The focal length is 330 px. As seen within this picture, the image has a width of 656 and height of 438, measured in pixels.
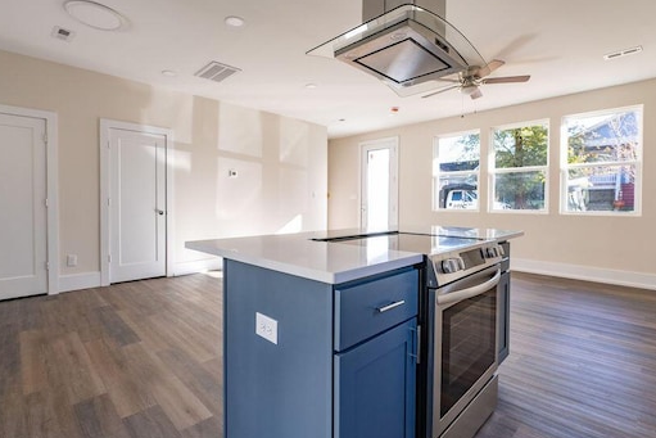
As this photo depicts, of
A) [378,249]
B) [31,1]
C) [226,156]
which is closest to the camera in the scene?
[378,249]

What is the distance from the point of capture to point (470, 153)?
5960 mm

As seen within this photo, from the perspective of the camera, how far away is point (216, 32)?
9.69 ft

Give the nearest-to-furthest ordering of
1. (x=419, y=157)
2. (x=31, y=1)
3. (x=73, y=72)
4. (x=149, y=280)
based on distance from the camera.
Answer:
(x=31, y=1) → (x=73, y=72) → (x=149, y=280) → (x=419, y=157)

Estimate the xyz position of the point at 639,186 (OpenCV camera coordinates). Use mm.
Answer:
(4011, -425, 4436)

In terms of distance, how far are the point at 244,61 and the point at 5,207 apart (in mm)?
2973

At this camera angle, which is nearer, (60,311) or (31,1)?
(31,1)

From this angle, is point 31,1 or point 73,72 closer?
point 31,1

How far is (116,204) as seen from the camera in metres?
4.09

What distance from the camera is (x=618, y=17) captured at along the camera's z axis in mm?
2782

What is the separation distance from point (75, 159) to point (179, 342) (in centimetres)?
273

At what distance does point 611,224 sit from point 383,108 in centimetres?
357

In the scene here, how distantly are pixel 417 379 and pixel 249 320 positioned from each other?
0.69 m

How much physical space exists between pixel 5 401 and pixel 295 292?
1947 millimetres

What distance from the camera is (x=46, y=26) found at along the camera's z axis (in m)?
2.78

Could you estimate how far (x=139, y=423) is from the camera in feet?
5.49

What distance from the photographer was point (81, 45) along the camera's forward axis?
3.16m

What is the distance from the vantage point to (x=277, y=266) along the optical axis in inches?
41.0

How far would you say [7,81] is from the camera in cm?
330

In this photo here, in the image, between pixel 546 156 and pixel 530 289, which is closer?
pixel 530 289

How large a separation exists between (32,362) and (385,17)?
2.99 meters

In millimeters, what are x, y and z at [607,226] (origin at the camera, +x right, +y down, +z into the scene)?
(3764, 92, 4647)

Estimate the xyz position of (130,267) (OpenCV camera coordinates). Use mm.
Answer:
(-2575, 627, 4262)
